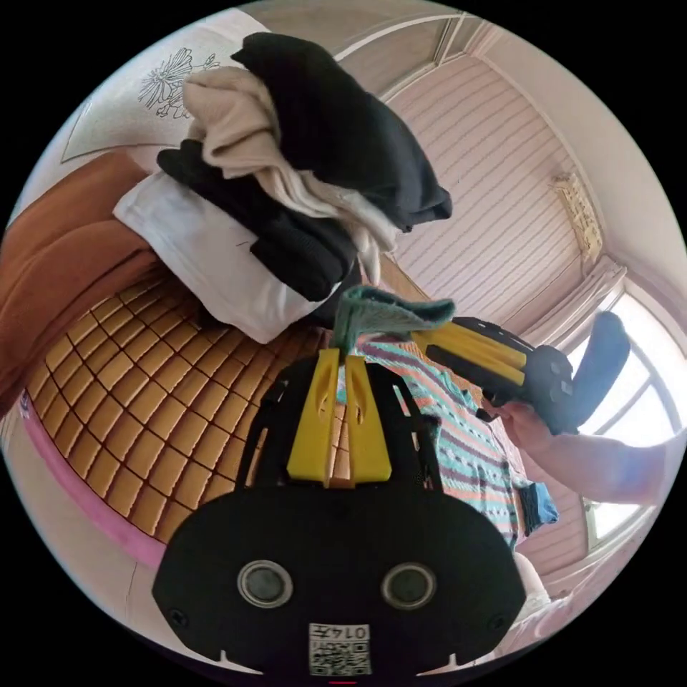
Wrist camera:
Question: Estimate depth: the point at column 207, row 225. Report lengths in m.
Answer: 0.139 meters

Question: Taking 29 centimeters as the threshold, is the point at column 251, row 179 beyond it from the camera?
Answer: no

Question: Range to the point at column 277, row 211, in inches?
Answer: 5.6 inches

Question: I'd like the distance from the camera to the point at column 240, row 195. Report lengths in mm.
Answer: 132 millimeters

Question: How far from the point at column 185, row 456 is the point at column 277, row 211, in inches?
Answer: 9.1 inches

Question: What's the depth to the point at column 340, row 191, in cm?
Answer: 14.8 centimeters

